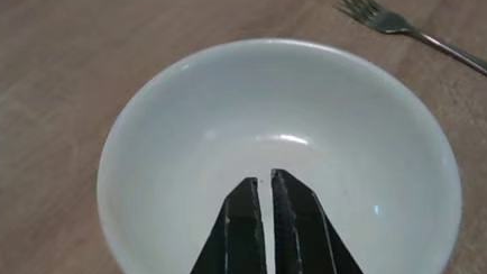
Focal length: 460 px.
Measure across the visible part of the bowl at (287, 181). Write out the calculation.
Physical span ≈ 15.9 cm
Edge pixels: (98, 177), (459, 185)
Apparent span = √((459 - 98)² + (185 - 177)²) = 361 px
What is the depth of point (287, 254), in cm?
7.7
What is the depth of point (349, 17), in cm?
32.6
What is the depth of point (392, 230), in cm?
21.0
